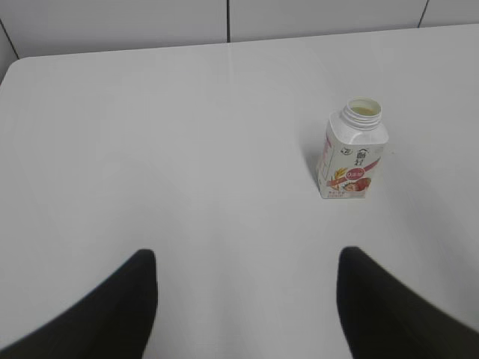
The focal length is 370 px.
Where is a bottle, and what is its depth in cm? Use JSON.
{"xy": [354, 149], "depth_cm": 36.7}
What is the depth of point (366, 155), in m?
0.373
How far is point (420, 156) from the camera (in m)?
0.486
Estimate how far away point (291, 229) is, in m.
0.411
